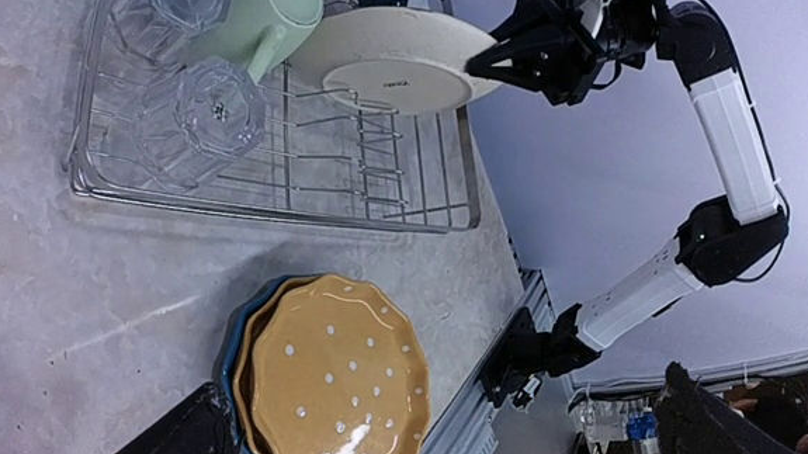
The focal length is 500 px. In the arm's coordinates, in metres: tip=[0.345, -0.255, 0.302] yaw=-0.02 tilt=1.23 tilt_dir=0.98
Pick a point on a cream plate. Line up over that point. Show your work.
Cream plate: at (401, 66)
Where the gripper would land: (65, 362)
Offset right in the picture ≈ 0.154 m
Offset up in the picture ≈ 0.244 m
Picture right, in the arm's axes = (cos(yaw), sin(yaw)) = (cos(-0.02), sin(-0.02)) = (1.000, -0.020)
Picture up, in the arm's axes = (-sin(yaw), cos(yaw)) = (0.020, 1.000)
Move = offset right * picture right + offset up * picture up = 0.154 * (1.000, -0.020) + 0.244 * (0.020, 1.000) = (0.159, 0.241) m
New position = tip + move = (0.345, -0.255) + (0.159, 0.241) = (0.504, -0.014) m
Length of the move = sqrt(0.159^2 + 0.241^2) = 0.289 m
Already lined up (within 0.02 m)? 0.289 >= 0.02, so no
